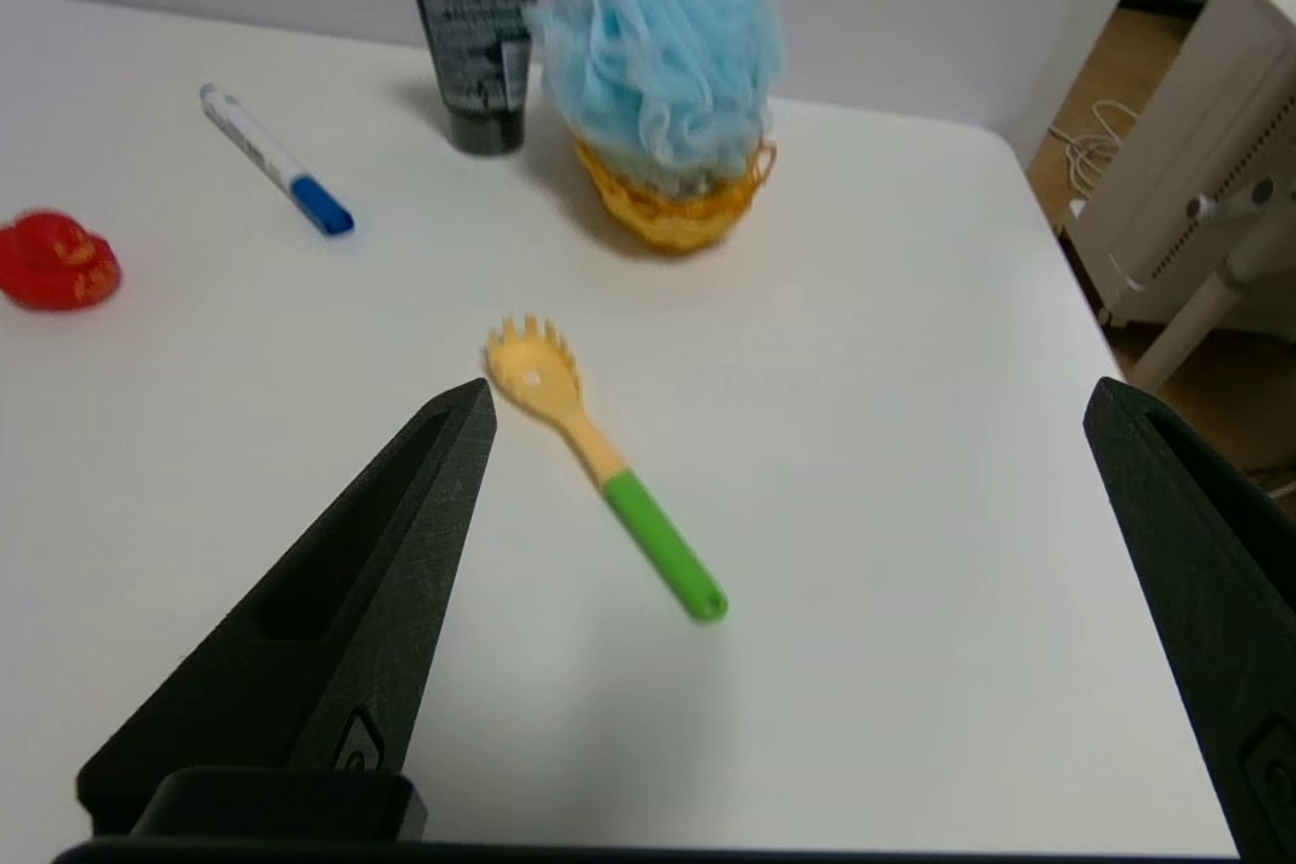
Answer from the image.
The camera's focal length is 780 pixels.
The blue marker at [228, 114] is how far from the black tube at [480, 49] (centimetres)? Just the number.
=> 15.6
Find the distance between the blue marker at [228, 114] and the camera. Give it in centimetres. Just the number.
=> 45.3
